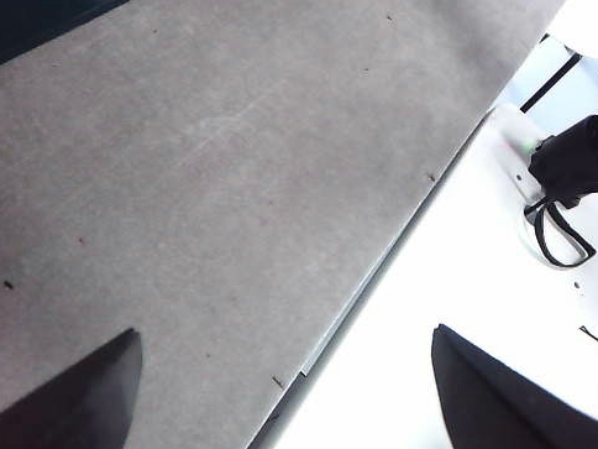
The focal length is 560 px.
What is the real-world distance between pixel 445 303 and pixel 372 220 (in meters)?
0.08

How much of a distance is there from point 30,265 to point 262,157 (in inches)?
6.53

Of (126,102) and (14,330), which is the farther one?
(126,102)

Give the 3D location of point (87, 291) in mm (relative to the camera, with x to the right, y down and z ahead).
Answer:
(-116, 37, 307)

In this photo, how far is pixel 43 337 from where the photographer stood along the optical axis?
29.0cm

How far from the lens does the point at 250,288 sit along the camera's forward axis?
0.35m

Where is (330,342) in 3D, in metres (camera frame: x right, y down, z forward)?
(0.021, 0.078, 0.375)

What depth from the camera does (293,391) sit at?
1.146 ft

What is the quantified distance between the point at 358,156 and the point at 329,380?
0.567ft

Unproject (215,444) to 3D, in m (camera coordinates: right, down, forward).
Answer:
(-0.046, 0.120, 0.311)

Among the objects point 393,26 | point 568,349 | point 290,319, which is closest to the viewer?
point 290,319

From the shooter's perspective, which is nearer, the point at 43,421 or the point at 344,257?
the point at 43,421

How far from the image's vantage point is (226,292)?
34.5cm

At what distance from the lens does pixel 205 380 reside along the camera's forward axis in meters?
0.32

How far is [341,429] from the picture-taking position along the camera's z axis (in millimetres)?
350

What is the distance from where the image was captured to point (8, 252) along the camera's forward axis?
295 mm

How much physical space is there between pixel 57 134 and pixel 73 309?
0.11 meters

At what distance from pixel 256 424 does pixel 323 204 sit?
0.16 metres

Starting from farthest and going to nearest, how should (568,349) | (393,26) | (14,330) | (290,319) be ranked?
(393,26) → (568,349) → (290,319) → (14,330)

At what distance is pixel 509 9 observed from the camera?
621 mm

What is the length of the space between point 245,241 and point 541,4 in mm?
510

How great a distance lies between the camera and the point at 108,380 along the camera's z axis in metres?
0.10

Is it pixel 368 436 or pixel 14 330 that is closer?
pixel 14 330
